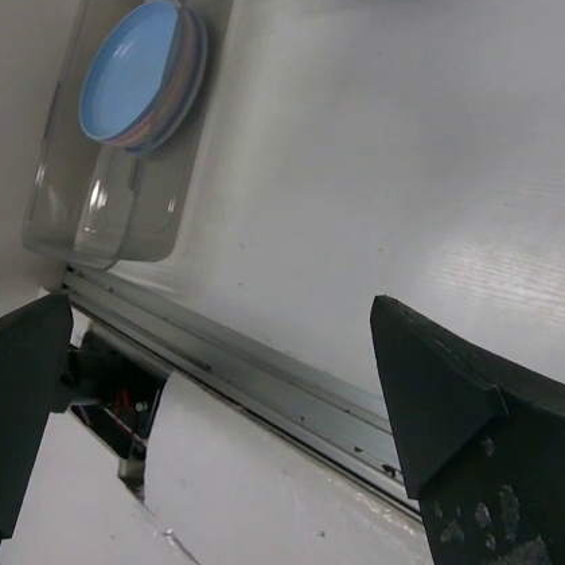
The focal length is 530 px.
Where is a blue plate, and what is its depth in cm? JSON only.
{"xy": [129, 66], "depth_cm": 69.9}
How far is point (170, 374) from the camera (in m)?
0.577
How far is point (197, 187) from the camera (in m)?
0.619
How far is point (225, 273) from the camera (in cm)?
55.0
